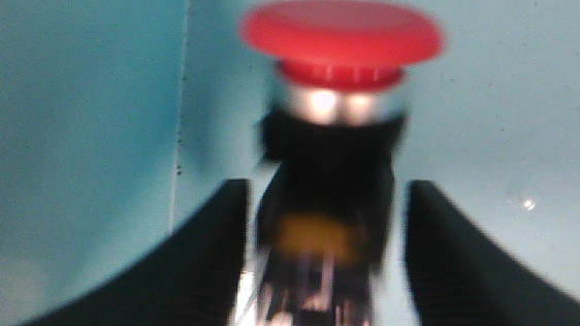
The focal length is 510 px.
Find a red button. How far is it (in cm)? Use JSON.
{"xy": [341, 34], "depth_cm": 14.3}
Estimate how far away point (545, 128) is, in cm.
17.1
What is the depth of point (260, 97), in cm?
17.4
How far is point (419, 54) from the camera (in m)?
0.159
